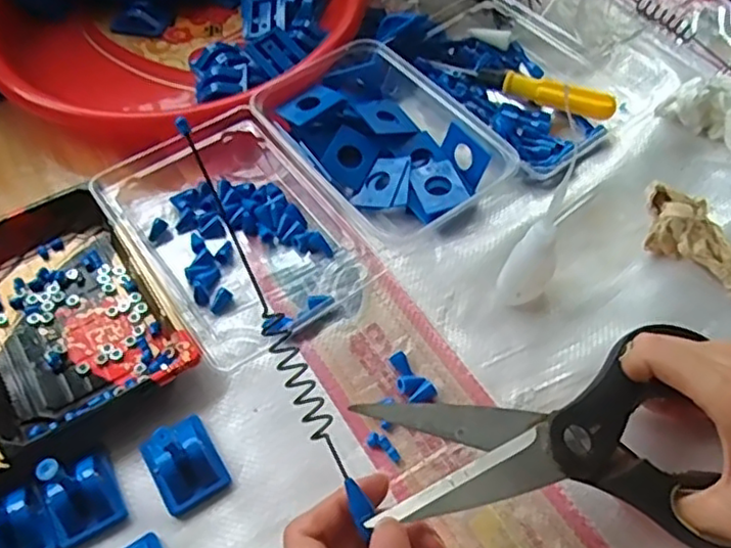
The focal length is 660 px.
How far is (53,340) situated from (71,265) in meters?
0.056

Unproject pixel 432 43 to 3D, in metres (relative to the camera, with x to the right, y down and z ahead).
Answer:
(0.054, -0.185, 0.532)

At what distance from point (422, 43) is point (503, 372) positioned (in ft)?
0.970

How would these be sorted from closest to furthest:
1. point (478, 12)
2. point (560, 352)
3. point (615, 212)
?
point (560, 352) < point (615, 212) < point (478, 12)

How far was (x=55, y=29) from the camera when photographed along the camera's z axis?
557 millimetres

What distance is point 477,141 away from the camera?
0.443m

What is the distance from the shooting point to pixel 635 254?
427mm

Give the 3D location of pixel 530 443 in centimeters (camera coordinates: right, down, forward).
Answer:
(7.6, 7.8, 30.2)

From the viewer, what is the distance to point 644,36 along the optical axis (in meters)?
0.550

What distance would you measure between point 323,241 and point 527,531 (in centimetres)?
21.0

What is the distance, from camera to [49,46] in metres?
0.546

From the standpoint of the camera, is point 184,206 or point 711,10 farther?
point 711,10

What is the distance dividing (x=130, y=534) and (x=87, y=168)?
268 millimetres

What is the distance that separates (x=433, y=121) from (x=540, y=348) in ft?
0.688

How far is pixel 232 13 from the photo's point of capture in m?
0.568

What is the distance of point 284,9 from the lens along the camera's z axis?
0.546 meters

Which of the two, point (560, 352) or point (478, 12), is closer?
point (560, 352)

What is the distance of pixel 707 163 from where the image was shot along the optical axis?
1.541 ft

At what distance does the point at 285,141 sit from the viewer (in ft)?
1.476

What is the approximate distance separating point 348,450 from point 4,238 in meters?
0.259

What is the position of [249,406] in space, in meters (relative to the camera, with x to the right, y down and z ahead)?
(-0.065, 0.074, 0.373)

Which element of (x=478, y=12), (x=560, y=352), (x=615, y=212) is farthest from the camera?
(x=478, y=12)
